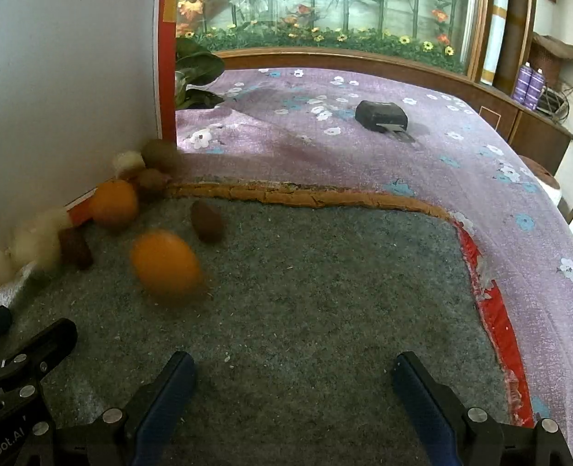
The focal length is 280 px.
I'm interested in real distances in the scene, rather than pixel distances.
- How much is the distance from the point at (x=354, y=314) to the point at (x=294, y=261)?
- About 1.7 inches.
- Tell me the distance from the viewpoint to the point at (x=294, y=261).
- About 5.9 inches.
- How far is the point at (x=55, y=306) from me, looking through this camera?
- About 5.1 inches.
- Where along the depth axis is the point at (x=403, y=221), counting from the camera?
- About 6.4 inches.
